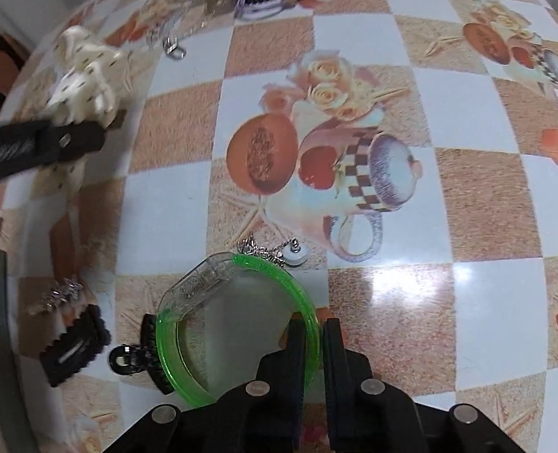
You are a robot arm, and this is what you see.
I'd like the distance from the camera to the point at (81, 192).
It's roughly 0.191m from the lens.
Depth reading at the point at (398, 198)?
Looks like 0.147m.
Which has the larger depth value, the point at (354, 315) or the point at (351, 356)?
The point at (354, 315) is further.
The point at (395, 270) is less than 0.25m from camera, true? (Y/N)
Y
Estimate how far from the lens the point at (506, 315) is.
I'd say 0.120m.
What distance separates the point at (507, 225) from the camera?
0.132m or so.
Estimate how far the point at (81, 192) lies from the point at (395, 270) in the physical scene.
The distance is about 0.216m.
